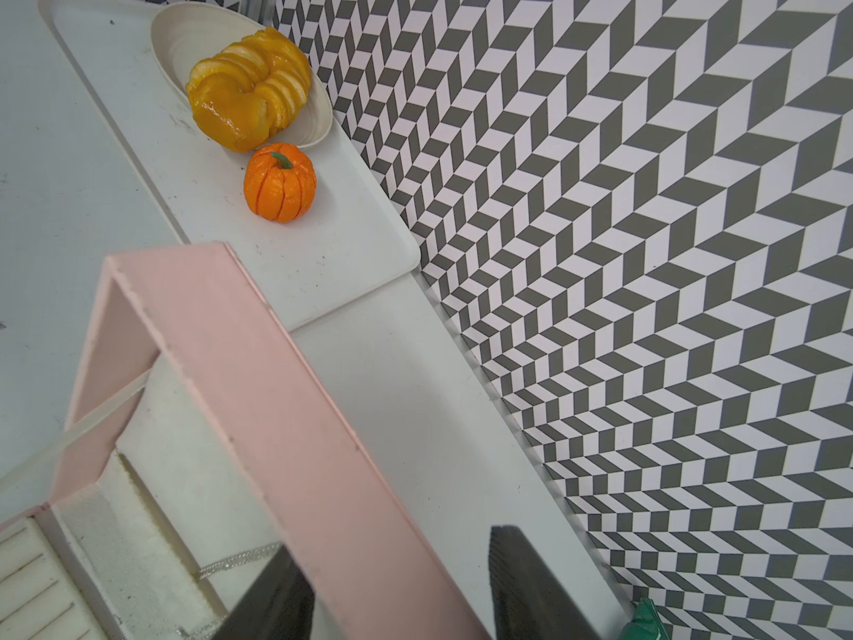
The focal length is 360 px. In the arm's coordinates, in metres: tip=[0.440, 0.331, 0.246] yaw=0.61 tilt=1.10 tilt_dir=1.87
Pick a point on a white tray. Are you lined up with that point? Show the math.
White tray: pixel (344, 266)
Spot straight below the gripper: (225, 553)
Error right in the image ≈ 0.076 m
Error up in the image ≈ 0.279 m
Image right, in the arm's axes = (cos(yaw), sin(yaw)) = (cos(0.61), sin(0.61)) = (0.820, 0.573)
Image up, in the arm's axes = (-sin(yaw), cos(yaw)) = (-0.573, 0.820)
Move = error right · image right + error up · image up = 0.076 · (0.820, 0.573) + 0.279 · (-0.573, 0.820) = (-0.098, 0.272) m
Goal = tip + move = (0.440, 0.331) + (-0.098, 0.272) = (0.342, 0.603) m
Length of the move = √((-0.098)² + 0.272²) = 0.289 m
Lined up (within 0.02 m)? 0.289 ≥ 0.02, so no
